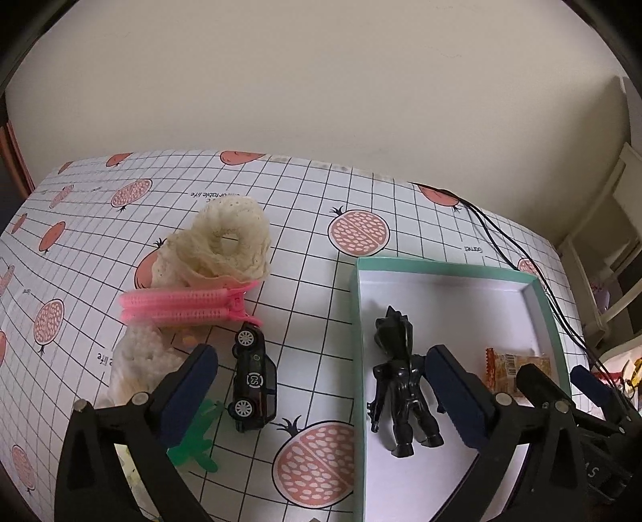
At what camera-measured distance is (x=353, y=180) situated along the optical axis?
0.298 m

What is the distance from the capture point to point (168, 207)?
0.248 metres

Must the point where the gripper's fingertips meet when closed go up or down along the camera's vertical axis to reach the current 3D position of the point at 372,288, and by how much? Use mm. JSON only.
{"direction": "up", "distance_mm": 25}

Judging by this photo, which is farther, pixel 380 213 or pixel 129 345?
pixel 380 213

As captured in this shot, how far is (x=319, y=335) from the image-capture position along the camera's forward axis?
0.600 ft

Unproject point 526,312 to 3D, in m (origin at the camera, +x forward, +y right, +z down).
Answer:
(0.208, 0.238, 0.042)

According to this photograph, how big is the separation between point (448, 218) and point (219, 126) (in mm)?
381

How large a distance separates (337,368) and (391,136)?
32.4cm

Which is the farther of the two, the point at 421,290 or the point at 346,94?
the point at 346,94

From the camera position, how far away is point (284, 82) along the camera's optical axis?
27.1 centimetres

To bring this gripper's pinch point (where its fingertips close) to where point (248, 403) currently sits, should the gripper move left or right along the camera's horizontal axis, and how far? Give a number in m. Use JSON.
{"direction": "left", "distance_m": 0.040}

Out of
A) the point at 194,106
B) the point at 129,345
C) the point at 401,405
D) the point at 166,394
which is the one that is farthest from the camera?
the point at 194,106

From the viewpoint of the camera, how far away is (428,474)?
0.401ft

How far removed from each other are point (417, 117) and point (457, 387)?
34.8cm

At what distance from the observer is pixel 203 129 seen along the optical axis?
13.20 inches

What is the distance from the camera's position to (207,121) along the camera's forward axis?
0.326 m

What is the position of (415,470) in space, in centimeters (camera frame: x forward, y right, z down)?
(12.4, 6.7, 13.7)

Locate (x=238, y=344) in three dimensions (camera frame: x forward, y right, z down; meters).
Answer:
(0.140, -0.049, 0.041)

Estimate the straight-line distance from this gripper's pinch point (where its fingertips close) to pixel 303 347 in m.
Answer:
0.051

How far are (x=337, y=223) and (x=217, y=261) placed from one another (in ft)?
0.438

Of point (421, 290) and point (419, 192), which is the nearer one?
point (421, 290)

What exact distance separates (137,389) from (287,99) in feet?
1.258

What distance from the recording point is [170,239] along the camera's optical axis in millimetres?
167

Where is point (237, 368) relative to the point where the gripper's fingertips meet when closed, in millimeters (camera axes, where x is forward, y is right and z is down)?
(6, -50, 21)

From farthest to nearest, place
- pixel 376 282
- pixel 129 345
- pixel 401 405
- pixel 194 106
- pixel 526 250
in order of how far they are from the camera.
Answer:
pixel 194 106
pixel 526 250
pixel 376 282
pixel 401 405
pixel 129 345

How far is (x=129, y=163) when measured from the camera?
30.8cm

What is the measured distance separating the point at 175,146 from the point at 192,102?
3.73 inches
